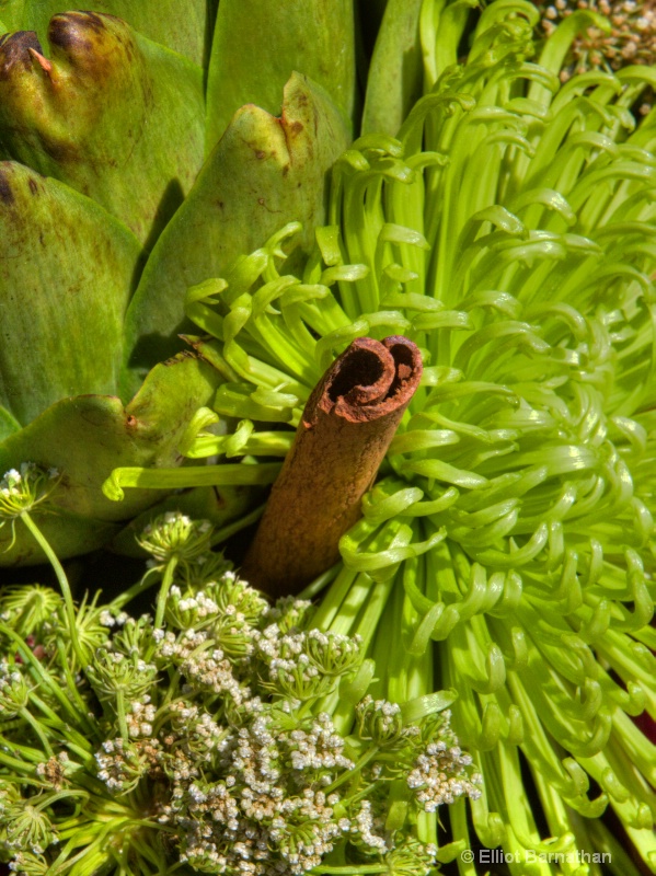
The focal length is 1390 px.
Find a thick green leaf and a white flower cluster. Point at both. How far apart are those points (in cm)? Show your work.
Thick green leaf: pixel (238, 207), depth ≈ 22.7 cm
White flower cluster: pixel (442, 774), depth ≈ 22.3 cm
Gap across the image ≈ 9.8 cm
Depth gap = 22.7 - 22.3 = 0.4 cm
Total distance = sqrt(gap across the image^2 + depth gap^2) = sqrt(9.8^2 + 0.4^2) = 9.8 cm
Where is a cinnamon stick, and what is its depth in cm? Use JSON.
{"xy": [333, 462], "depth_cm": 22.0}
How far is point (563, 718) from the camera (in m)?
0.241
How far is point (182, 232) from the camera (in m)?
0.226
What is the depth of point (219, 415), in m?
0.239
